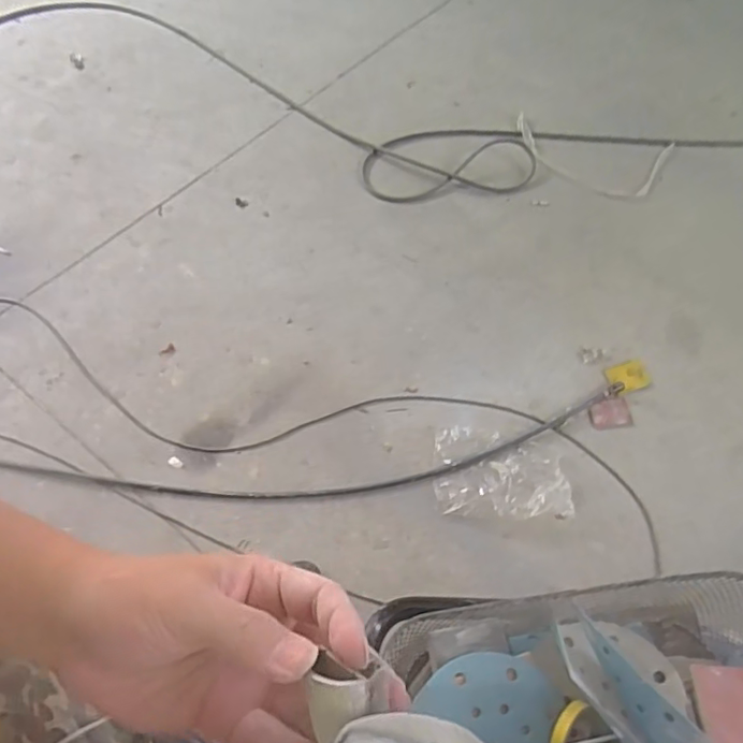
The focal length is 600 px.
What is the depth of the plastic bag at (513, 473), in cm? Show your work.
Edge pixels: (433, 482), (572, 492)
Physical size ≈ 32.2 cm
Size in the image = √((572 - 433)² + (492 - 482)²) = 139 px
Distance from the camera = focal length × physical size / size in the image = 600 × 32.2 / 139 = 139.0 cm
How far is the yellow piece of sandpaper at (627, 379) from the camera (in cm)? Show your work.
Edge pixels: (607, 384), (647, 371)
Physical size ≈ 10.7 cm
Size in the image = √((647 - 607)² + (384 - 371)²) = 42 px
Distance from the camera = focal length × physical size / size in the image = 600 × 10.7 / 42 = 152.9 cm
